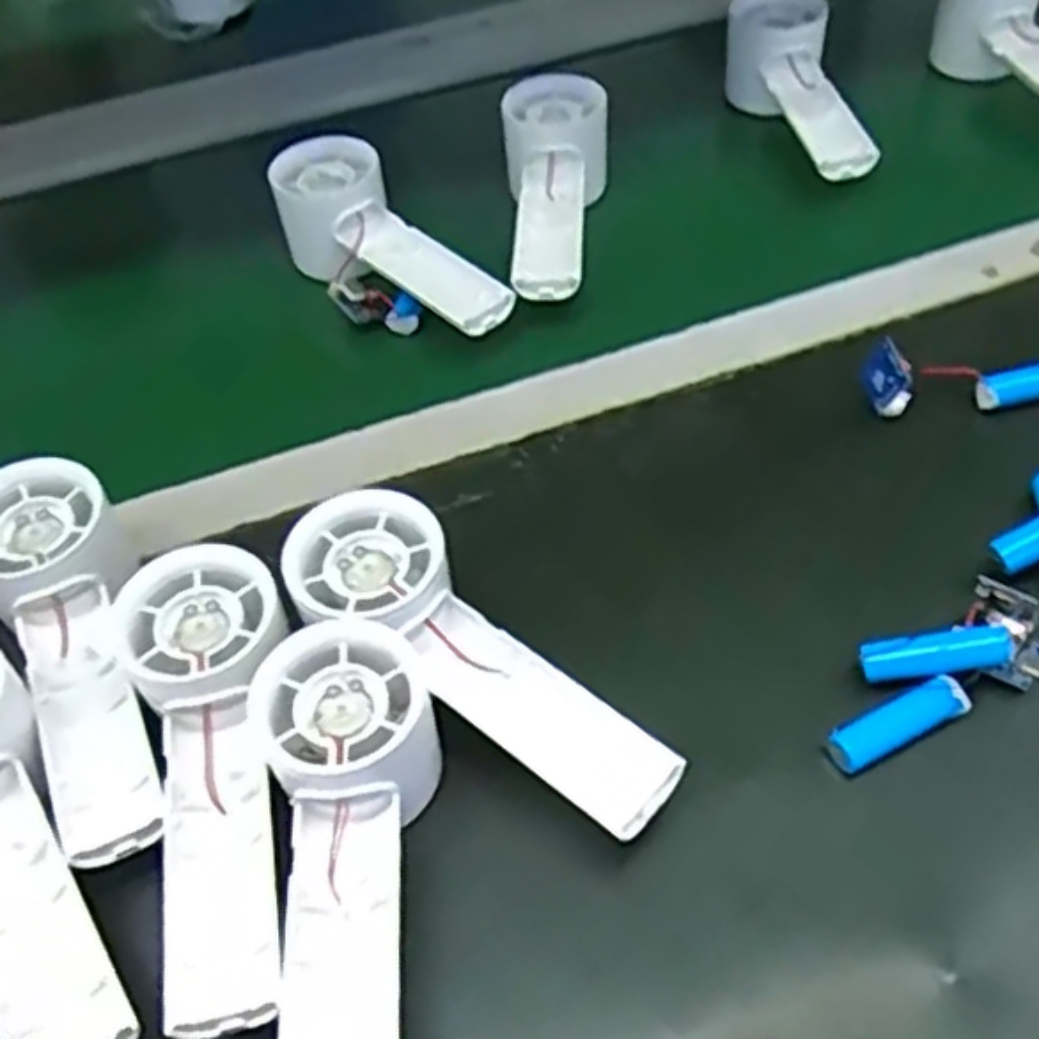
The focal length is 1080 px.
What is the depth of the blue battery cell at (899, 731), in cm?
38.0
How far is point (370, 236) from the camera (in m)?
0.524
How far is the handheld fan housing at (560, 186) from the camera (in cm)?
57.7
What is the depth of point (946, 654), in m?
0.384
